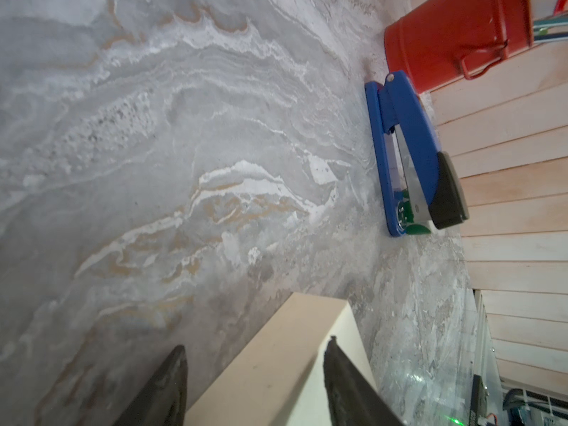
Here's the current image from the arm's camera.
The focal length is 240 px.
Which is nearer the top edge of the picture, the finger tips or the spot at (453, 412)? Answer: the finger tips
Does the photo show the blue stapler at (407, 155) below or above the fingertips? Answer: above
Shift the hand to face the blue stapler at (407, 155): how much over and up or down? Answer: right: 14.9 cm, up: 3.4 cm
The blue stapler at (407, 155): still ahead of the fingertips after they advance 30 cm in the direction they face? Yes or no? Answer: no
